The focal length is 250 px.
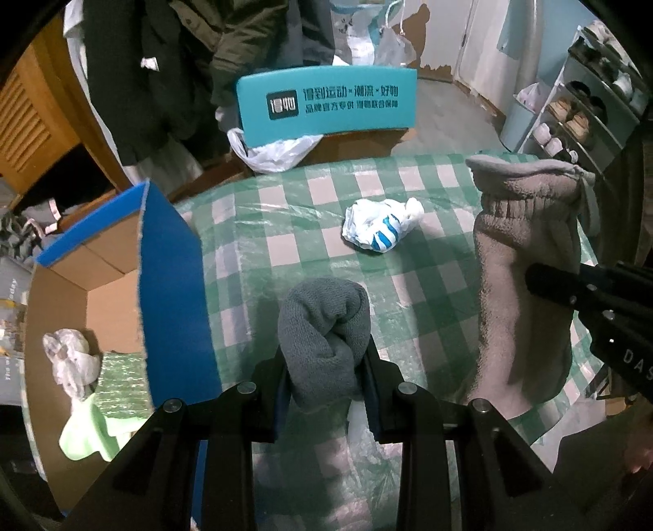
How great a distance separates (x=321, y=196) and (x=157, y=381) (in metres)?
0.248

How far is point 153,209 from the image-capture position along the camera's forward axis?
159 mm

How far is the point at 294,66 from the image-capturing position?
0.335 m

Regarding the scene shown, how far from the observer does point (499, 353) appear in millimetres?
117

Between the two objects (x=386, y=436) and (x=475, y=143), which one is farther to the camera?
(x=475, y=143)

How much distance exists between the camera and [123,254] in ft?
0.710

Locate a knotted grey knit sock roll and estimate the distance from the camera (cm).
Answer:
(325,327), 9.1 cm

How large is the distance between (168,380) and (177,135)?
0.481m

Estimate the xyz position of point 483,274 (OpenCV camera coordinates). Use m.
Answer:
(0.090, 0.000, 0.122)

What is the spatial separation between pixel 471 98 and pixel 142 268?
1.882 m

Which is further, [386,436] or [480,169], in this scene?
[480,169]

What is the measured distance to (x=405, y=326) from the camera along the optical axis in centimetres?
23.7

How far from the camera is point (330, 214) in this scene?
0.276m

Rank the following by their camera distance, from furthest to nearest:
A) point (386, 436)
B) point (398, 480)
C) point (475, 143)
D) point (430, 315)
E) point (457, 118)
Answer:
point (457, 118)
point (475, 143)
point (430, 315)
point (398, 480)
point (386, 436)

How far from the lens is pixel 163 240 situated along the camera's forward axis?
0.168m

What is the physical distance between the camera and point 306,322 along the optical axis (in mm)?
85

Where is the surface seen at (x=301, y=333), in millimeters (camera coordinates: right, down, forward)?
(-8, 20, 83)

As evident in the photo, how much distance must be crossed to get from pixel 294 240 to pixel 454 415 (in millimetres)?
225
